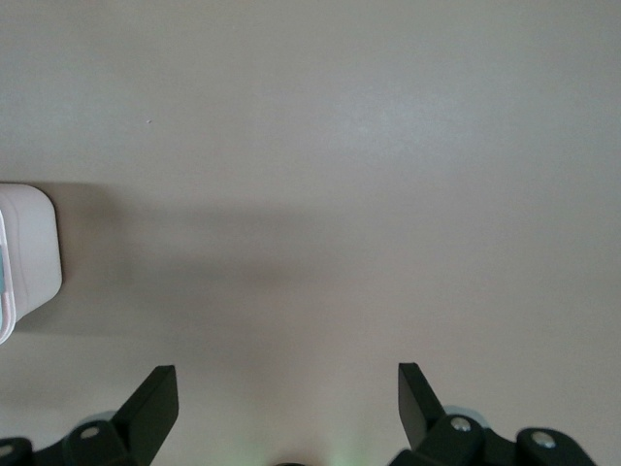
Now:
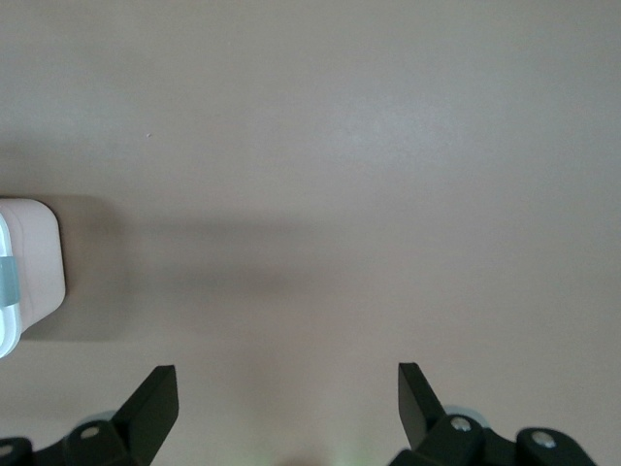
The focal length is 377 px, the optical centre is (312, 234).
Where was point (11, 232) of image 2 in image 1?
[5, 219]
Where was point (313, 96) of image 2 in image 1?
[320, 85]
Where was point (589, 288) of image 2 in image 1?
[596, 289]
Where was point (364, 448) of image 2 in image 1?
[362, 444]
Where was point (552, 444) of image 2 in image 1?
on the gripper
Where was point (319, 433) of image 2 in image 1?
[317, 429]
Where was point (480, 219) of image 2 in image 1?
[487, 216]
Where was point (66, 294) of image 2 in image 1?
[62, 284]
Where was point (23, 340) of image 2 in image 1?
[17, 329]
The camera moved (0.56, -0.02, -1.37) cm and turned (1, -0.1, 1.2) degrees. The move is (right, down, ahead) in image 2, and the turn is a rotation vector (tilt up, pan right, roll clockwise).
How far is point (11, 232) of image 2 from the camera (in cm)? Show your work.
Same point in image 1: (5, 219)
Lens distortion: small
Corrected for the turn = (5, 219) rotated by (-1, 0.1, -1.2) degrees = (6, 232)
Shift in x = 6 − 11 = -5 px, too small to triangulate
Estimated depth ≈ 49.1 cm
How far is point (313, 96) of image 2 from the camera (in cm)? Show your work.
Same point in image 1: (320, 85)
Lens distortion: small
Corrected for the turn = (320, 85) rotated by (-1, 0.1, -1.2) degrees = (318, 92)
Shift in x = 318 − 313 = 5 px, too small to triangulate
Estimated depth ≈ 56.9 cm
